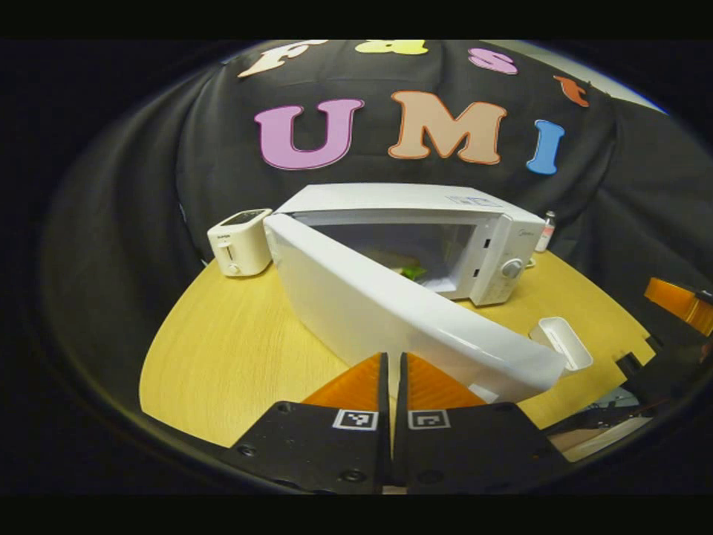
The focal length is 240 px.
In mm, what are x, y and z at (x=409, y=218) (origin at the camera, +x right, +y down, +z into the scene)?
(71, -77, 310)

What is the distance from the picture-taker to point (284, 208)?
0.318 meters

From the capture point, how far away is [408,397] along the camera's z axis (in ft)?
0.294

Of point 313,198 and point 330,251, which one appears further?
point 313,198

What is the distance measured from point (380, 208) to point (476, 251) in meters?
0.195

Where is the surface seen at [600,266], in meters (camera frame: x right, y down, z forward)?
(1.081, -0.014, 0.638)

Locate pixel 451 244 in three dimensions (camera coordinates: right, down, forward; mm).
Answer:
(188, -54, 440)

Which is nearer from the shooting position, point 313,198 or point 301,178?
point 313,198

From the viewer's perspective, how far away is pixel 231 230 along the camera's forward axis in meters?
0.517

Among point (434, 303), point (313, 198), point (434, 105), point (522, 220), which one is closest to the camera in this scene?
point (434, 303)

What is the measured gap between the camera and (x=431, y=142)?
22.05 inches

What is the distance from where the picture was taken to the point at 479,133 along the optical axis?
0.524 m

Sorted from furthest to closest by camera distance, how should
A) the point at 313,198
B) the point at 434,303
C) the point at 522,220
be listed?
the point at 313,198
the point at 522,220
the point at 434,303

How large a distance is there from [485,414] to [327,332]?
0.848 feet

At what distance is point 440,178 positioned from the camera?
2.080ft

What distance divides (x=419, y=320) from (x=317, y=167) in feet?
2.111

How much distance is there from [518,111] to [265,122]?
0.751 metres

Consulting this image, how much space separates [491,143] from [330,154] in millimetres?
481

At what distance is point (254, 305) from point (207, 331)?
13.0cm

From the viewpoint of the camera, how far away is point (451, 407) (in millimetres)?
78

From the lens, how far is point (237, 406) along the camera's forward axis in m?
0.265

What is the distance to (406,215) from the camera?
306mm

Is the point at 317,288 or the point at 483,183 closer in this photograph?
the point at 317,288
